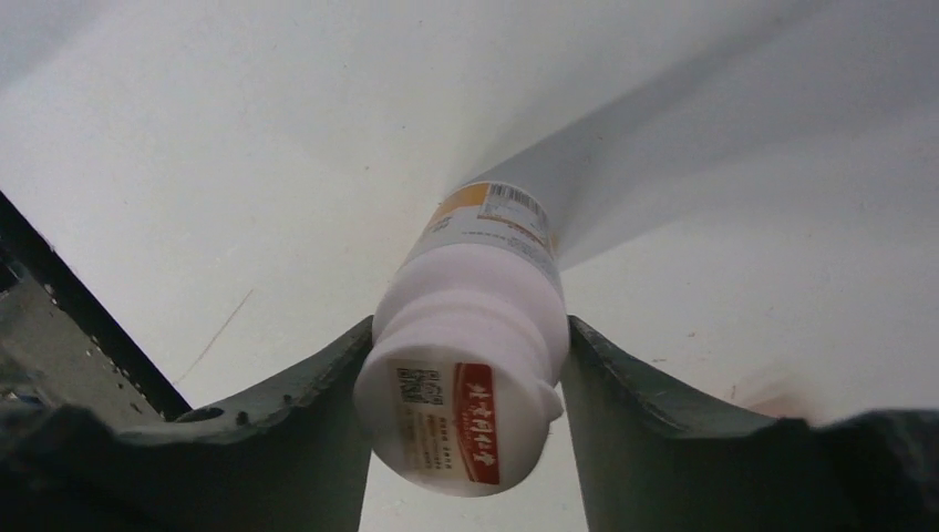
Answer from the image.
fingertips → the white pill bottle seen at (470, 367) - 0.06m.
